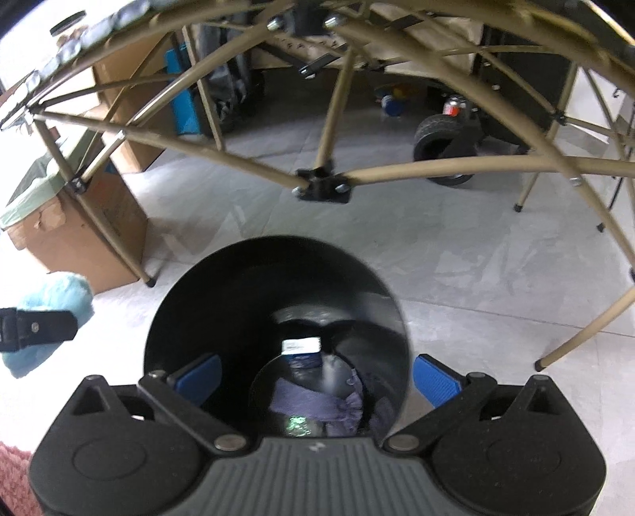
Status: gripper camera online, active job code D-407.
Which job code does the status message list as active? The active job code is D-407.
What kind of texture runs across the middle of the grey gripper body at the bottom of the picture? It has a ribbed texture made of parallel raised lines.
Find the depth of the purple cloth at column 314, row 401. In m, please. Around 0.426 meters.
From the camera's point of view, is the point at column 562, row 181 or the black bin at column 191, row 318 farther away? I think the point at column 562, row 181.
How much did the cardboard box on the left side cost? The photo can't tell us what the box cost.
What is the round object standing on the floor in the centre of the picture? It is a black bin with a few items inside.
